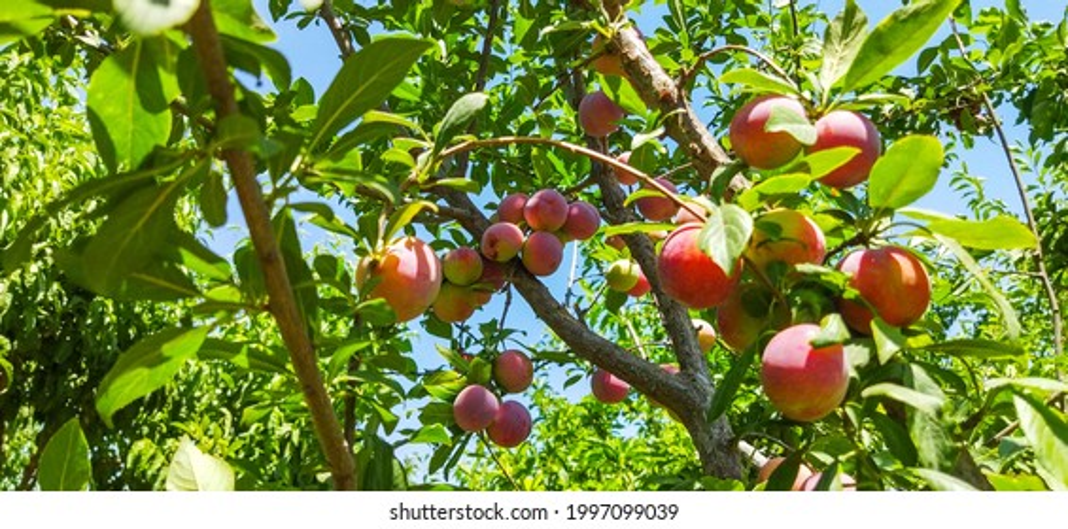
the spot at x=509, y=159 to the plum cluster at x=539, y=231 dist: 27 centimetres
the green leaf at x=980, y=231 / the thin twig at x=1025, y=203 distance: 55 centimetres
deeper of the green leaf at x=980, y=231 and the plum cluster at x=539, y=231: the plum cluster
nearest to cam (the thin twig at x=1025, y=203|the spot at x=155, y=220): the spot at x=155, y=220
